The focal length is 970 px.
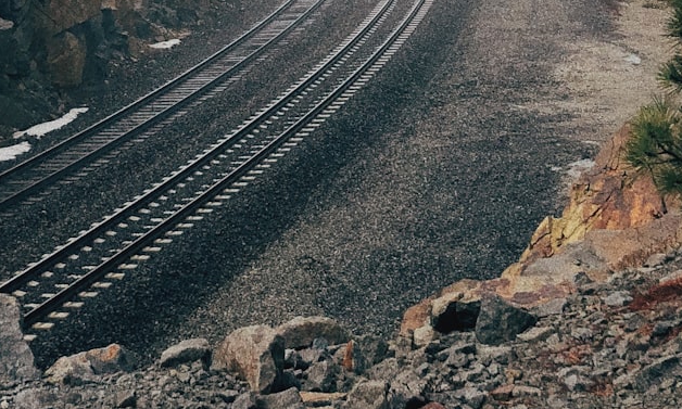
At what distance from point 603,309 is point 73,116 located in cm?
1666

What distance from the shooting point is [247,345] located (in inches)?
405

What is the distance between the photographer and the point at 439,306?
38.3 feet

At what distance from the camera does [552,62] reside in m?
29.2

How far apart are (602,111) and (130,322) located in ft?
48.6

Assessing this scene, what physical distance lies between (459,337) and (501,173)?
394 inches

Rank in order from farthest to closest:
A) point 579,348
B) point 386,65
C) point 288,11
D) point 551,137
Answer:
1. point 288,11
2. point 386,65
3. point 551,137
4. point 579,348

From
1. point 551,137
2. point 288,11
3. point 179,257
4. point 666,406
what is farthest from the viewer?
point 288,11

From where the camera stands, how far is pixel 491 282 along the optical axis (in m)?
14.0

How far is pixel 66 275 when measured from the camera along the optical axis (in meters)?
15.6

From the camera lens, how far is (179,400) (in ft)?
31.3

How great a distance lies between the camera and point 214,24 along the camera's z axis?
109 feet

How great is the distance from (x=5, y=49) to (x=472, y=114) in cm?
1164

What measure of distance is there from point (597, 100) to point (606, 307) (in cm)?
1586

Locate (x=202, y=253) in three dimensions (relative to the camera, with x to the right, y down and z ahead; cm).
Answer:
(-234, 82, 1638)

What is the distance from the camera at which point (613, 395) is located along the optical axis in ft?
28.8

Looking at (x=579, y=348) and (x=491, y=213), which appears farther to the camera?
(x=491, y=213)

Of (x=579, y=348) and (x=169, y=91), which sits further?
(x=169, y=91)

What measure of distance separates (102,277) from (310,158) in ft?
21.1

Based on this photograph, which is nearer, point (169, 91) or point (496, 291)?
point (496, 291)

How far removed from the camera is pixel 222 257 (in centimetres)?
1634

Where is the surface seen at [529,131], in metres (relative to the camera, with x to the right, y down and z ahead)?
(4.45, -1.72, 23.01)

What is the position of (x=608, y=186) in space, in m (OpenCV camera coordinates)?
(4.49, -0.31, 16.35)
